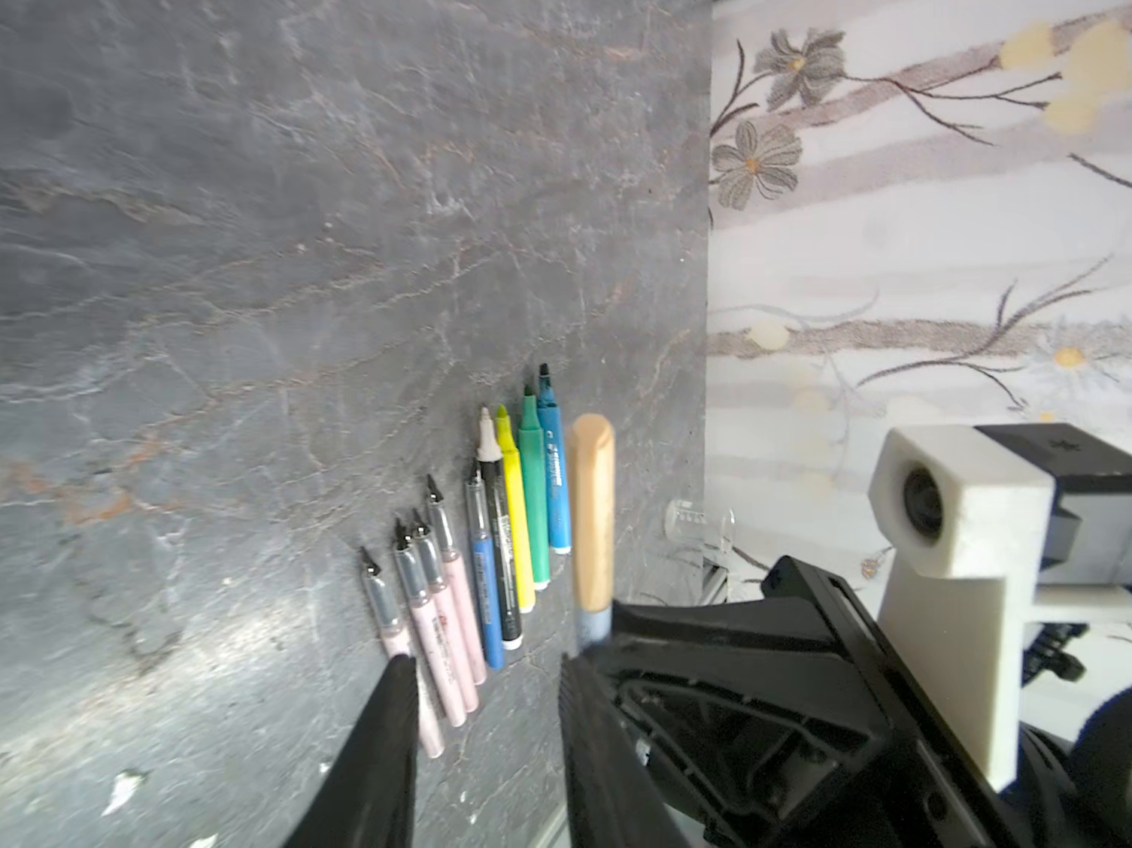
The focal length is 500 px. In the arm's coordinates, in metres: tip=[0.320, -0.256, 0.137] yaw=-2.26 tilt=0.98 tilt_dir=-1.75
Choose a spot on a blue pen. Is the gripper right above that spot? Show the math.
Blue pen: at (548, 413)
Where the gripper would land: (191, 545)
Error right in the image ≈ 0.203 m
Error up in the image ≈ 0.027 m
Image right, in the arm's axes = (cos(yaw), sin(yaw)) = (cos(-2.26), sin(-2.26)) = (-0.636, -0.772)
Image up, in the arm's axes = (-sin(yaw), cos(yaw)) = (0.772, -0.636)
Move = error right · image right + error up · image up = 0.203 · (-0.636, -0.772) + 0.027 · (0.772, -0.636) = (-0.108, -0.174) m
Goal = tip + move = (0.320, -0.256) + (-0.108, -0.174) = (0.212, -0.430) m
Distance to move = √((-0.108)² + (-0.174)²) = 0.205 m
Lined up (within 0.02 m)? 0.205 ≥ 0.02, so no
